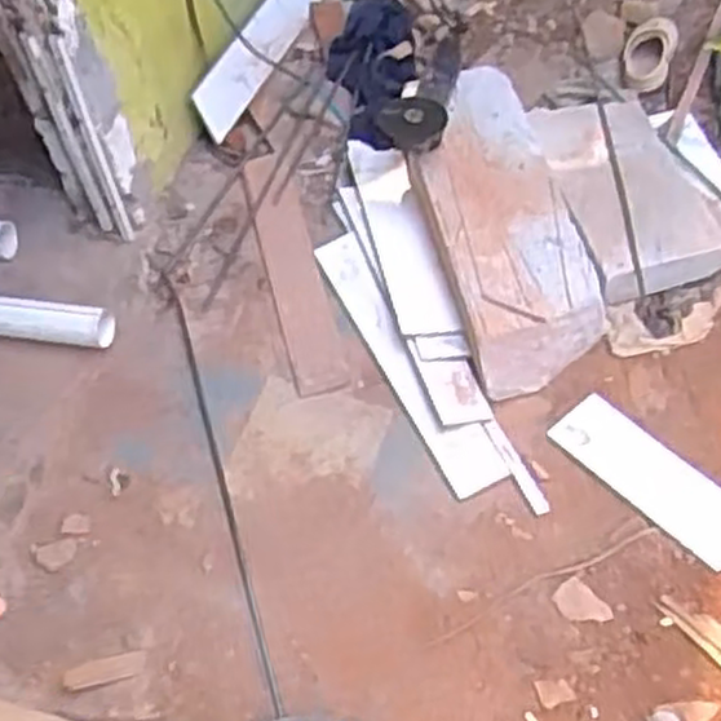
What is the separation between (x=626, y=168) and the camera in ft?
5.14

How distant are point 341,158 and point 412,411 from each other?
1.691 ft

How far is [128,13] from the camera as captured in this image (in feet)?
4.85

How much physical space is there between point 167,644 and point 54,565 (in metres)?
0.20

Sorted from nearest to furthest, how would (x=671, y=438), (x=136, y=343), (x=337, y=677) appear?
1. (x=337, y=677)
2. (x=671, y=438)
3. (x=136, y=343)

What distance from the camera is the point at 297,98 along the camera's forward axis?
1.79 metres

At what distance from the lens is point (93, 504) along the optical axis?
1.38 meters

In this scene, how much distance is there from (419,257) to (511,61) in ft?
1.69

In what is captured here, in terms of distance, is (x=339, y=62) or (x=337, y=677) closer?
(x=337, y=677)

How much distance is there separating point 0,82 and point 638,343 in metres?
1.02

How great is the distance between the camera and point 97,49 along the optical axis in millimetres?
1425

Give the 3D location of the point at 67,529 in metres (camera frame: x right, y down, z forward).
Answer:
(-0.396, 0.228, 1.364)

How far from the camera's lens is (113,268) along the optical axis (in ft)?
5.26

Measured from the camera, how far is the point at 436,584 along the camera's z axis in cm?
128.7

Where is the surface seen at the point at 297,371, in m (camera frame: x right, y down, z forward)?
(-0.092, 0.016, 1.482)

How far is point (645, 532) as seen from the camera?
128.7cm

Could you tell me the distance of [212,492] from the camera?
4.540ft

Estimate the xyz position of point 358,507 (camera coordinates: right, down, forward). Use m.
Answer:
(-0.003, 0.199, 1.360)

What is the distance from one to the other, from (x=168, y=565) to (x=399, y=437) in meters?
0.36

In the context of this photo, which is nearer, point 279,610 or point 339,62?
point 279,610

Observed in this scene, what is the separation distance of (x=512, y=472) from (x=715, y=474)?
0.897 feet

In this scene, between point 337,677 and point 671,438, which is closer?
point 337,677

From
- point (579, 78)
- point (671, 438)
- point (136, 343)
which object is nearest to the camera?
point (671, 438)
